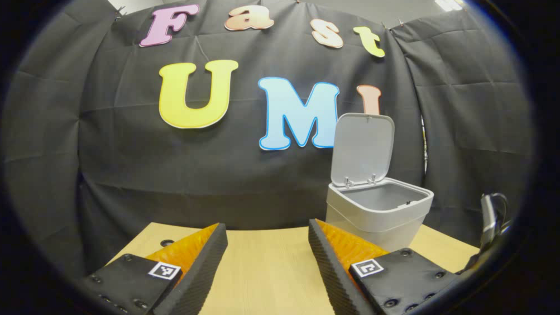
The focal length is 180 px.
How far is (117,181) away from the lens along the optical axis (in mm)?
518

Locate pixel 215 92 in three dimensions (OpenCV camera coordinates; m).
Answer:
(-0.234, -0.271, 0.591)

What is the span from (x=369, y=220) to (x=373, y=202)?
0.745 ft

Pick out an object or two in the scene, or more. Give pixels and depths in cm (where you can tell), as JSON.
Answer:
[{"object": "cable", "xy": [506, 205]}, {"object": "bin", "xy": [378, 211], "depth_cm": 25.4}]

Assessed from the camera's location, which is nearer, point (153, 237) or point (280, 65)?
point (153, 237)

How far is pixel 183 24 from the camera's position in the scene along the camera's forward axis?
0.513 metres

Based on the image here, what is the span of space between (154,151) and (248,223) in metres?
0.492

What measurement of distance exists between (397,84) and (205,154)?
105.1 centimetres

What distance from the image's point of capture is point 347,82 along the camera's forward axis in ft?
2.294

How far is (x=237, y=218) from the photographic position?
26.00 inches

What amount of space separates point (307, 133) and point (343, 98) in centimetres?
25.7

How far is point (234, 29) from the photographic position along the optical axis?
0.571 m

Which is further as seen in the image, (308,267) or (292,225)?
(292,225)

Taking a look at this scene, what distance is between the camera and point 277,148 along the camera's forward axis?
2.146 feet

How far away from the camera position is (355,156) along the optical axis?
1.370ft

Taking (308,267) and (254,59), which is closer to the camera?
(308,267)

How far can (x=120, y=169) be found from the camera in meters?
0.518

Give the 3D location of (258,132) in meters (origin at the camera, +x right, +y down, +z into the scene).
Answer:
(-0.080, -0.104, 0.649)
